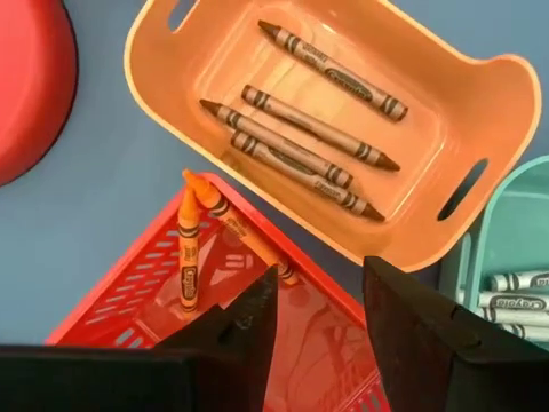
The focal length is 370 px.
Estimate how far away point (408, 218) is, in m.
0.193
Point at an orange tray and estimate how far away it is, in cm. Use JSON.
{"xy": [470, 97], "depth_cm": 17.6}
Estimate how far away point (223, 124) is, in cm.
20.0
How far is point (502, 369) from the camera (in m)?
0.047
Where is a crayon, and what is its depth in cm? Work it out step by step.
Pixel: (310, 55)
Edges: (258, 23), (404, 116)
Size in pixels = √((404 - 258)² + (116 - 23)²) = 173 px
Real size ≈ 9.2 cm
Distance = focal length × real size / size in pixels = 370 × 9.2 / 173 = 19.7 cm
